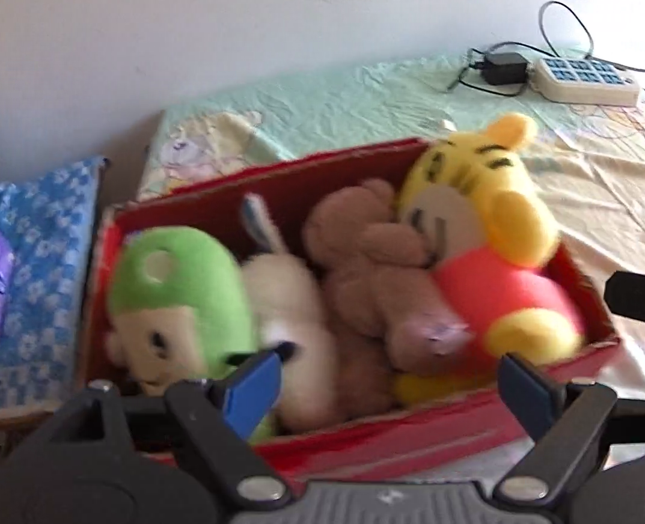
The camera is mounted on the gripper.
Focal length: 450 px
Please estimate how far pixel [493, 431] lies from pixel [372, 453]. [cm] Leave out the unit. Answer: 8.2
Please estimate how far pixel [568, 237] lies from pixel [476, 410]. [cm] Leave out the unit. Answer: 27.0
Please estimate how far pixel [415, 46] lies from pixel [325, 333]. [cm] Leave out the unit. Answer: 56.3
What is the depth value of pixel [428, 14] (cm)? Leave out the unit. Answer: 60.8
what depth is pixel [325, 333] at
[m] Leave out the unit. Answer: 0.267
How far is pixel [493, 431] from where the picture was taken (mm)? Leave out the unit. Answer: 241
